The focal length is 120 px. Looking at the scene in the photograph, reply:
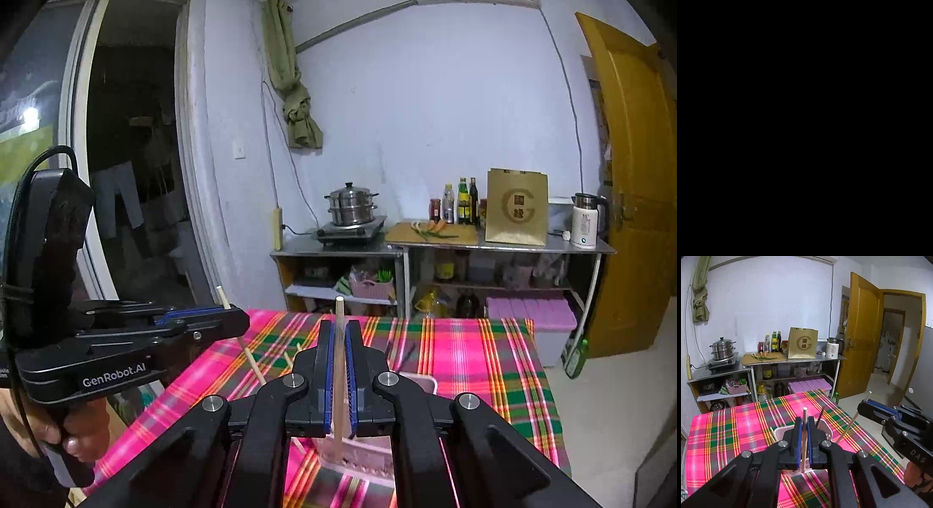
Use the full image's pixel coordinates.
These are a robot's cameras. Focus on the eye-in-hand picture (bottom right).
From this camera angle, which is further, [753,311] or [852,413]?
[852,413]

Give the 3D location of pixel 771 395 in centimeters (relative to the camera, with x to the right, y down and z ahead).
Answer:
(-49.0, 19.3, 160.5)

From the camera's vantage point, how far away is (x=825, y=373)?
1735mm

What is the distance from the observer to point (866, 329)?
4.837ft

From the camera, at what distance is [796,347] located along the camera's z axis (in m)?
1.15

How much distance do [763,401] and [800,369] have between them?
1049 millimetres

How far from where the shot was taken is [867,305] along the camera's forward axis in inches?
50.08

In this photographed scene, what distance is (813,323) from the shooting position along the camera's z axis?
1522 millimetres

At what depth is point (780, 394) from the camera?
165.6 centimetres

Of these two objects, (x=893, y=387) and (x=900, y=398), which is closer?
(x=900, y=398)

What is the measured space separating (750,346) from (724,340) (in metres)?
0.41

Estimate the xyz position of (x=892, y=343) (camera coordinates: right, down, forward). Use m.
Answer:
(2.924, -1.367, 3.199)

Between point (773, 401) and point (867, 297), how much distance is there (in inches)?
69.95

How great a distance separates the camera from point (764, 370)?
142.0 centimetres

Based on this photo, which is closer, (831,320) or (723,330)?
(723,330)

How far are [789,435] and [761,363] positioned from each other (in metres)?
1.05

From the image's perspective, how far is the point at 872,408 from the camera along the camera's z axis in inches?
4.89
